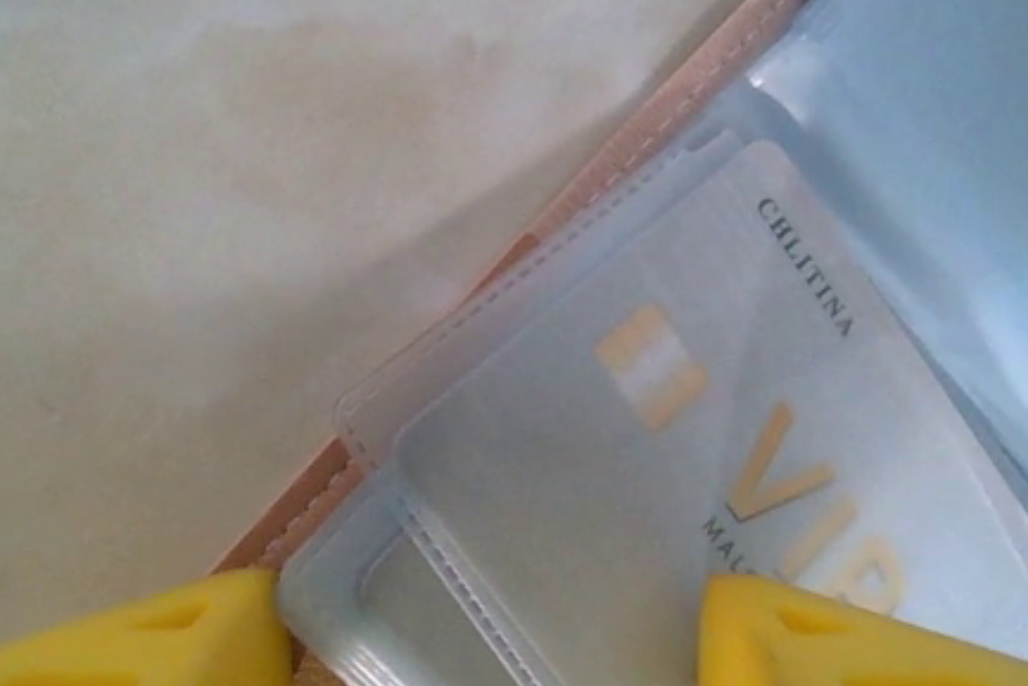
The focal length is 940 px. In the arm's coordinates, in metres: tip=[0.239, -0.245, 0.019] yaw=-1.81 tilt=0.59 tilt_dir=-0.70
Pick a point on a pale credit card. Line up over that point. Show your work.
Pale credit card: at (737, 414)
Where the gripper would land: (490, 619)
Offset right in the picture ≈ 0.026 m
Offset up in the picture ≈ 0.021 m
Picture right, in the arm's axes = (cos(yaw), sin(yaw)) = (cos(-1.81), sin(-1.81)) = (-0.237, -0.972)
Picture up, in the arm's axes = (-sin(yaw), cos(yaw)) = (0.972, -0.237)
Move = offset right · picture right + offset up · picture up = 0.026 · (-0.237, -0.972) + 0.021 · (0.972, -0.237) = (0.014, -0.030) m
New position = tip + move = (0.239, -0.245) + (0.014, -0.030) = (0.253, -0.275) m
Length of the move = √(0.014² + (-0.030)²) = 0.033 m
Lined up before the move (within 0.02 m)? 0.033 ≥ 0.02, so no
